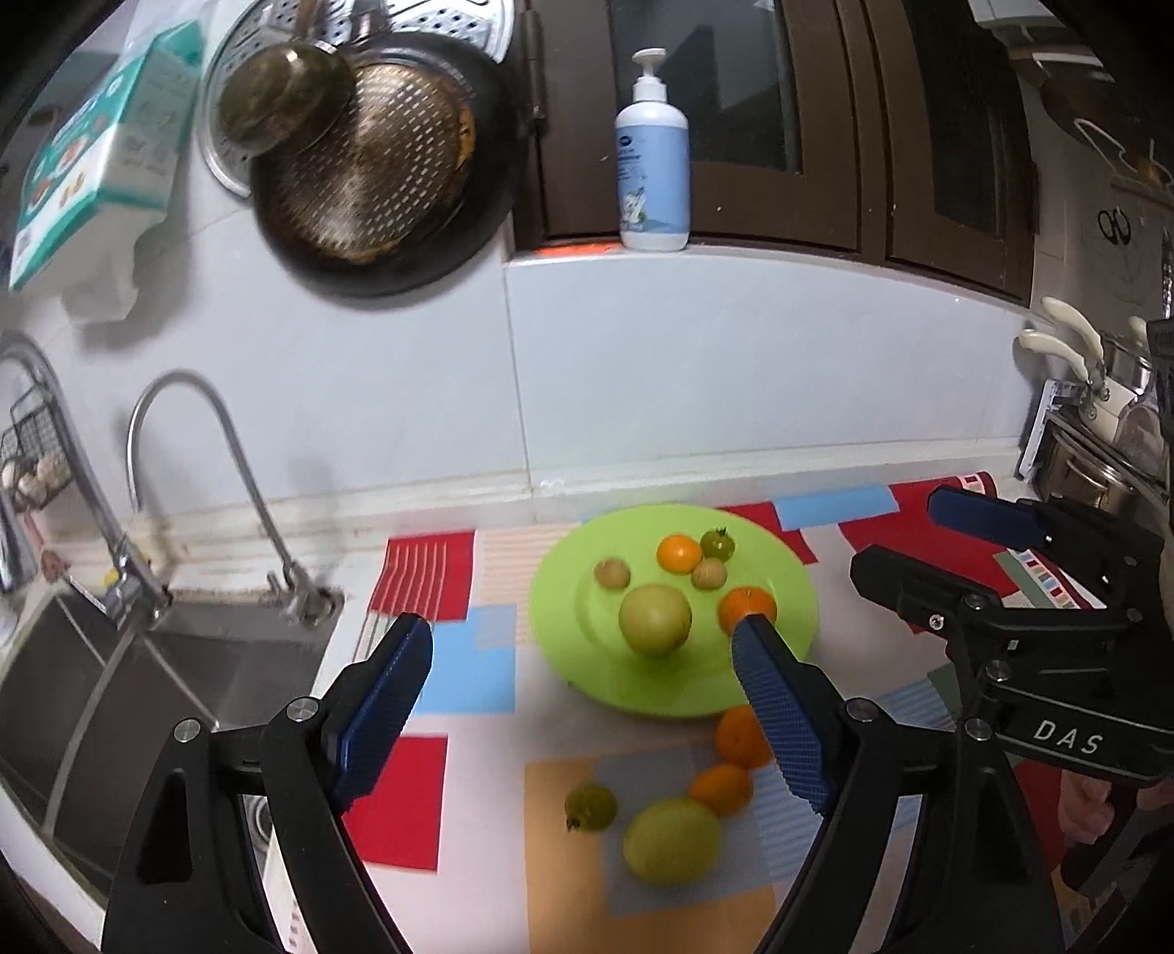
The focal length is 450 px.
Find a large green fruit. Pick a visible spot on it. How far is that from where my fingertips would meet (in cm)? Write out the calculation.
Where the fingertips would meet: at (580, 616), depth ≈ 13.1 cm
Large green fruit: at (654, 614), depth ≈ 28.1 cm
Ahead = object depth − fingertip depth = 28.1 − 13.1 = 15.0 cm
Right of the fingertips ≈ 4.7 cm
Down from the fingertips ≈ 4.0 cm
Distance = √(ahead² + right² + down²) = √(15.0² + 4.7² + 4.0²) = 16.2 cm
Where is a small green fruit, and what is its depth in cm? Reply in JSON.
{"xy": [593, 806], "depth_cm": 19.4}
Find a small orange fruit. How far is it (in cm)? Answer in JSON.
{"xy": [723, 787], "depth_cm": 19.1}
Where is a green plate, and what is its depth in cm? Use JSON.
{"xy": [572, 610], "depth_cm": 33.0}
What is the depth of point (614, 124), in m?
0.301
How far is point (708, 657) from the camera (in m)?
0.294
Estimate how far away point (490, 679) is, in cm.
29.4
